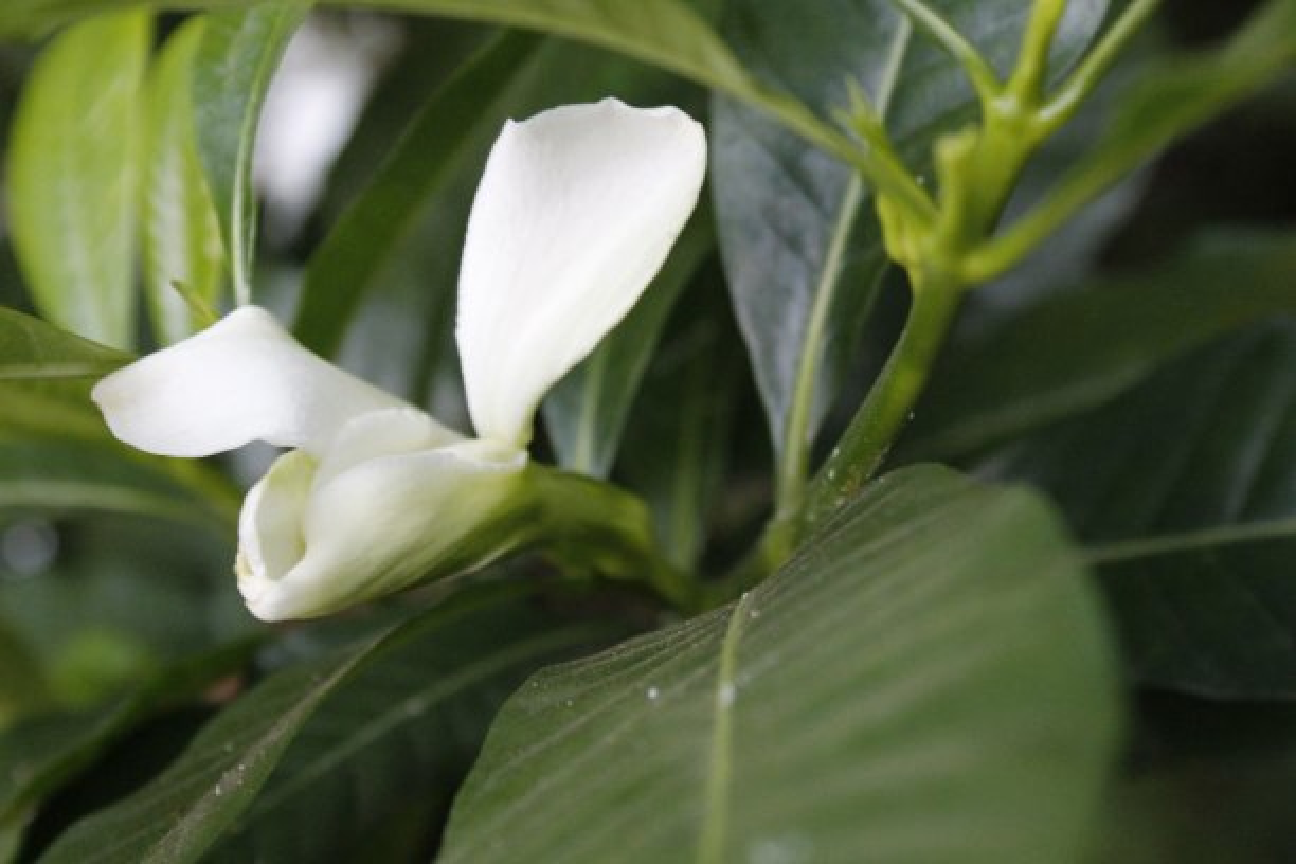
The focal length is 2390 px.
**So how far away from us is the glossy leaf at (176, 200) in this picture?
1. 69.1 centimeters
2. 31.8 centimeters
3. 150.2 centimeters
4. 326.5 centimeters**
2

